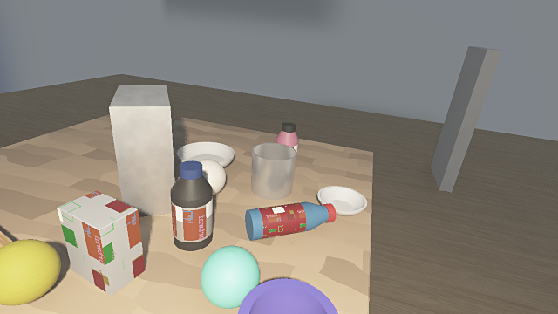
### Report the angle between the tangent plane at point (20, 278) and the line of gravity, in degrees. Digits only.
26

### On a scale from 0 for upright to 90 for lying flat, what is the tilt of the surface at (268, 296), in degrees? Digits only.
0

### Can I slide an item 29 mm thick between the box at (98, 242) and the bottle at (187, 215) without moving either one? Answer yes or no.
yes

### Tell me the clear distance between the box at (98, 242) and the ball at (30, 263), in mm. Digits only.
10

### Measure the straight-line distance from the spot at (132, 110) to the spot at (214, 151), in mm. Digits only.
305

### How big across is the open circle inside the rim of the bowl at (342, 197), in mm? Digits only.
81

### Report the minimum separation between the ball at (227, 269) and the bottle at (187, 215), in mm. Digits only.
61

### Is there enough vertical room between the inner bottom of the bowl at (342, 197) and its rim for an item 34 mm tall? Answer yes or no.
no

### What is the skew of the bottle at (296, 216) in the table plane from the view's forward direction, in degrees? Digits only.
67

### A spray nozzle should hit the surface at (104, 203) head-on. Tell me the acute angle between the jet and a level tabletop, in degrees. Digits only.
90

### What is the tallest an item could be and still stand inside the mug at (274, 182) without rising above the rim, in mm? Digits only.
78

